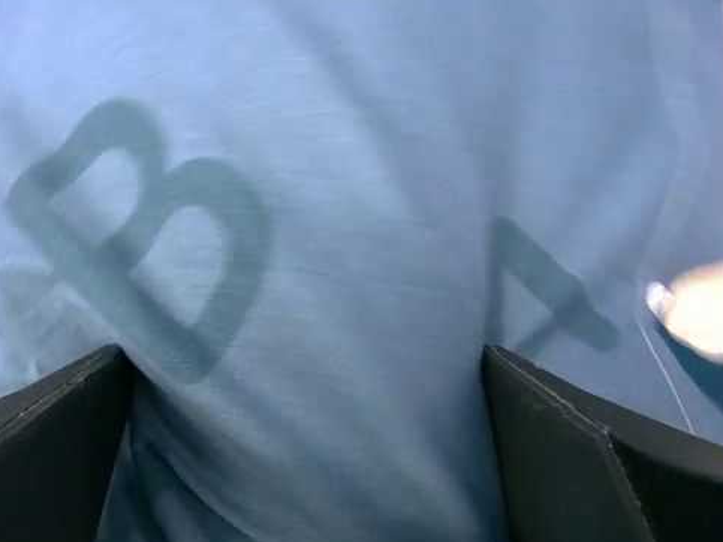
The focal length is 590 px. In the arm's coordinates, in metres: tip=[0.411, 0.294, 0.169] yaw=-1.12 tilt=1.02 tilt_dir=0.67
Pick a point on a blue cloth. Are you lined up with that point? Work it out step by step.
Blue cloth: at (297, 159)
Where the gripper would land if lowered straight down: (294, 350)
Offset right in the picture ≈ 0.005 m
Offset up in the picture ≈ 0.045 m
Picture right, in the arm's axes = (cos(yaw), sin(yaw)) = (cos(-1.12), sin(-1.12)) = (0.436, -0.900)
Picture up, in the arm's axes = (-sin(yaw), cos(yaw)) = (0.900, 0.436)
Move = offset right × picture right + offset up × picture up = 0.005 × (0.436, -0.900) + 0.045 × (0.900, 0.436) = (0.043, 0.015) m
Target = tip + move = (0.411, 0.294) + (0.043, 0.015) = (0.454, 0.309) m
Distance to move = √(0.043² + 0.015²) = 0.046 m
Lined up (within 0.02 m)? 0.046 ≥ 0.02, so no
